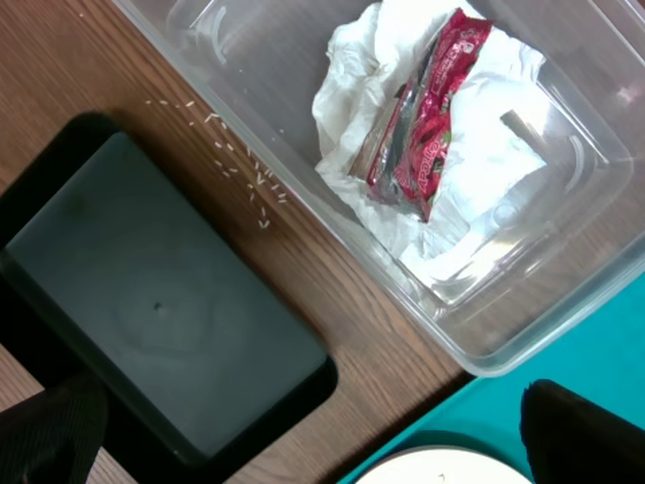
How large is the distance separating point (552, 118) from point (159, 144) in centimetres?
29.7

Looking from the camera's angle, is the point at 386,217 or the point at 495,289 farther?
the point at 495,289

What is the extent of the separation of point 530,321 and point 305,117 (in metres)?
0.23

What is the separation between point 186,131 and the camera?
1.115ft

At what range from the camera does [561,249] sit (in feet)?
1.08

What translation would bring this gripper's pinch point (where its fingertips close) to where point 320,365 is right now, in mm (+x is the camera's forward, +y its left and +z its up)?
(263, -1, -67)

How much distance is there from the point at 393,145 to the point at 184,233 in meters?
0.18

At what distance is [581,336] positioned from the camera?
342 mm

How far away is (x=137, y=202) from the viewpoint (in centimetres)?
34.8

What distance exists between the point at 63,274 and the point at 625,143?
1.462ft

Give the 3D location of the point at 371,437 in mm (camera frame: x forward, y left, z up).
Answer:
(365, -41, -164)

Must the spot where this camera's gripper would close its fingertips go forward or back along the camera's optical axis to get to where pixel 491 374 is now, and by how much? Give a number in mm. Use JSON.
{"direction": "forward", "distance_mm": 145}

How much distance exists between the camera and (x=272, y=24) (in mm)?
321

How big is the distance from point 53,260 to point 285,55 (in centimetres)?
25.3

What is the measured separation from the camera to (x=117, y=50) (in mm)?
334

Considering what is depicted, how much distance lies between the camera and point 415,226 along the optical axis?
29.6cm

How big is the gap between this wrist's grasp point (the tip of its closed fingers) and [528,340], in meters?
0.19

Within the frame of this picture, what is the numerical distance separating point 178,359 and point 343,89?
0.25 metres

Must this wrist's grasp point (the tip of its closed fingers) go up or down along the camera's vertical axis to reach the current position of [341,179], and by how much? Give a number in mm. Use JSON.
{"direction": "up", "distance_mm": 73}

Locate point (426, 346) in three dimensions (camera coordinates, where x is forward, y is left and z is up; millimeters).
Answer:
(352, -84, -84)

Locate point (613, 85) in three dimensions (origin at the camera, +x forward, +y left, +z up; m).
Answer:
(0.284, -0.189, 0.102)

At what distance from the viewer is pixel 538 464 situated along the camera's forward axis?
9.0 cm

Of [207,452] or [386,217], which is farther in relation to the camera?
[207,452]

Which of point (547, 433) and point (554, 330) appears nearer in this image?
point (547, 433)

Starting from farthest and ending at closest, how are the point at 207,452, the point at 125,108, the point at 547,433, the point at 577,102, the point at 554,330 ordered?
1. the point at 207,452
2. the point at 125,108
3. the point at 577,102
4. the point at 554,330
5. the point at 547,433

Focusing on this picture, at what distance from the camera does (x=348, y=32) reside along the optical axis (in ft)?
0.96

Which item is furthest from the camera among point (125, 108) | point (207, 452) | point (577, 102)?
point (207, 452)
